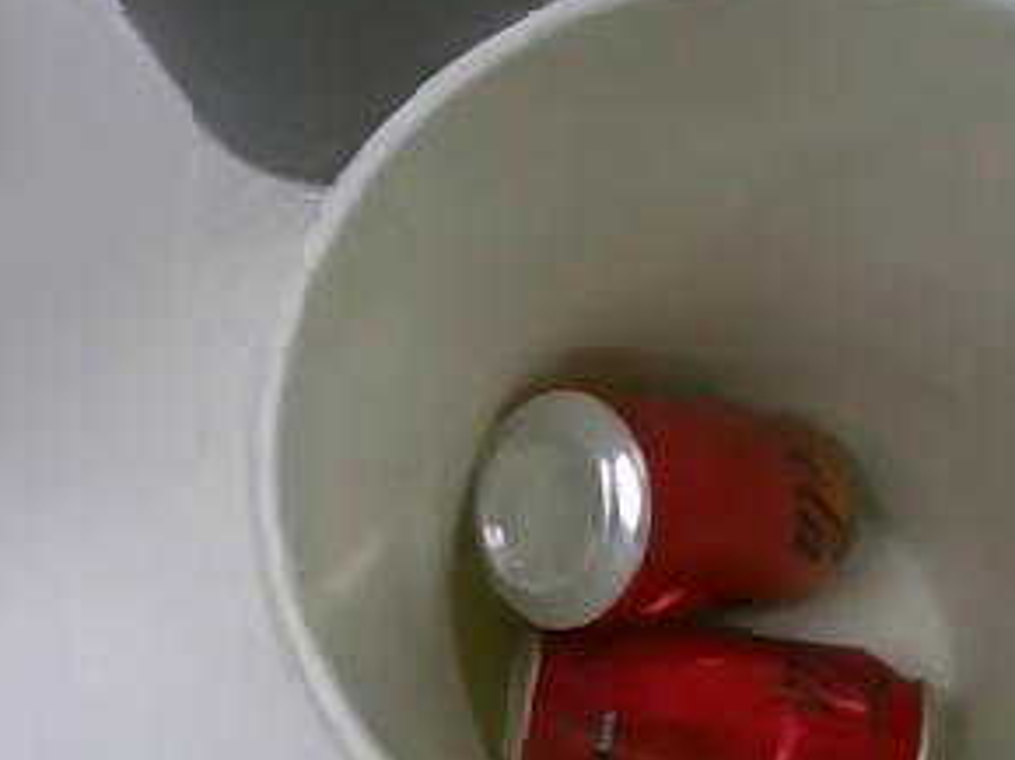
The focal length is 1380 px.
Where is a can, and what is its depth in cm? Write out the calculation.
Position in the image: (561, 513)
Edge pixels: (665, 397), (665, 618)
Size in pixels = 618 − 397 = 221 px
True size ≈ 6.5 cm
Distance = focal length × true size / size in pixels = 1380 × 6.5 / 221 = 40.6 cm
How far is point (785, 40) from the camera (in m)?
0.293
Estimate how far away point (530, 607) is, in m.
0.387
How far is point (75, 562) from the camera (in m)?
0.527
